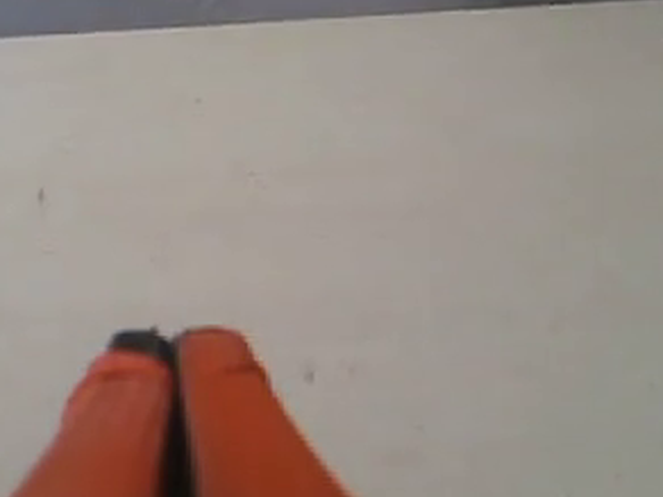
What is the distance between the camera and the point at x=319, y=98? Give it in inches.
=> 24.9
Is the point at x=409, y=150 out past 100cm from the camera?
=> nope
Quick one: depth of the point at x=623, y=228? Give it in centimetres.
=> 54.5
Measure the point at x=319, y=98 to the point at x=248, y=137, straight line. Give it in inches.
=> 2.1
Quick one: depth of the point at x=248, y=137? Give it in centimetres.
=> 60.2
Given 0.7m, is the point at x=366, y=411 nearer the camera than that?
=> yep
